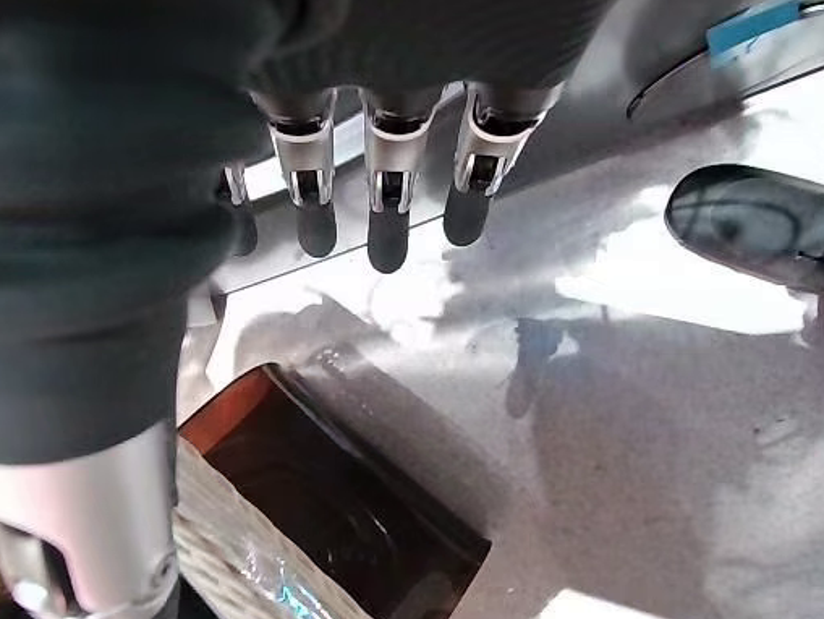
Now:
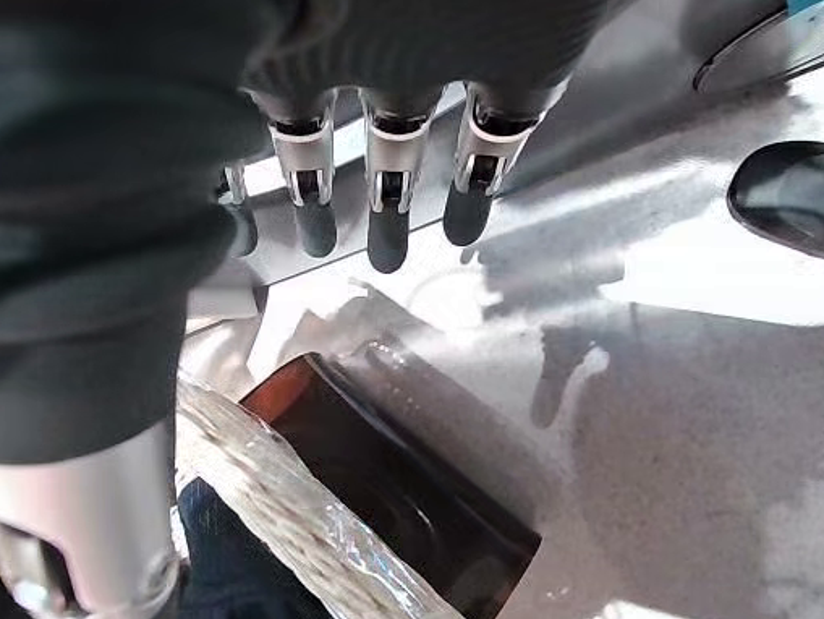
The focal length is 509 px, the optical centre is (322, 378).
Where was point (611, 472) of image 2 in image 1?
[556, 480]
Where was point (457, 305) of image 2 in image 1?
[411, 316]
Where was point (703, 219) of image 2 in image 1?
[642, 237]
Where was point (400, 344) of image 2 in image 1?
[357, 354]
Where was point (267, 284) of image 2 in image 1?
[226, 293]
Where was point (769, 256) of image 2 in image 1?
[701, 275]
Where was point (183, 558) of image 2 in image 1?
hidden
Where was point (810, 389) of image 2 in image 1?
[738, 402]
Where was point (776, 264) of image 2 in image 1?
[707, 283]
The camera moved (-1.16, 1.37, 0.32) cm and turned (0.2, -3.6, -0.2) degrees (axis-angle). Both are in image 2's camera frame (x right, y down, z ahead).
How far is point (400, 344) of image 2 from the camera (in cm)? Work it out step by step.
In image 1: (357, 354)
Lens distortion: small
With the camera's turn undone = (357, 354) rotated by (-0.2, 3.6, 0.2) degrees = (389, 356)
Shift in y = 356 - 344 = 12 px
Pixels from centre = 356 - 378 = -22 px
Depth = (focal length · move down - pixels from centre · move ahead) / shift = (509 · 1.37 - (-22) · 0.32) / 12 = (697.33 - (-7.04)) / 12 = 704.37 / 12 = 58.7 cm
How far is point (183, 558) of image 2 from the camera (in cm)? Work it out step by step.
In image 1: hidden, so can't triangulate
Depth by eye ≈ 18.9 cm
